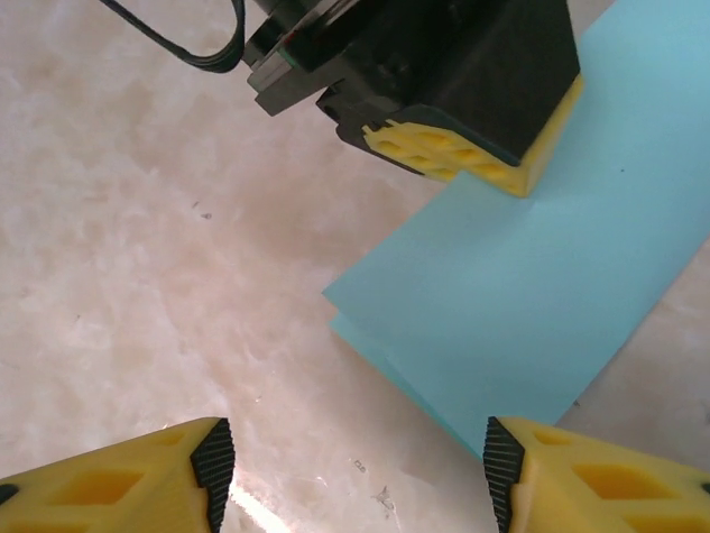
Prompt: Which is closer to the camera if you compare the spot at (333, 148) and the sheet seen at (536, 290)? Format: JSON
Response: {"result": "sheet seen at (536, 290)"}

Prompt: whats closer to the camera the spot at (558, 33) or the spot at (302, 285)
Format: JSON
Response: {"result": "spot at (558, 33)"}

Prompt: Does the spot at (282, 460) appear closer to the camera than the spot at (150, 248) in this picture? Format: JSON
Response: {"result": true}

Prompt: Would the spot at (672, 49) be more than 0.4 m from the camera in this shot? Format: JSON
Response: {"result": false}

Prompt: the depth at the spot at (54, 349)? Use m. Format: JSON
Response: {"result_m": 0.218}

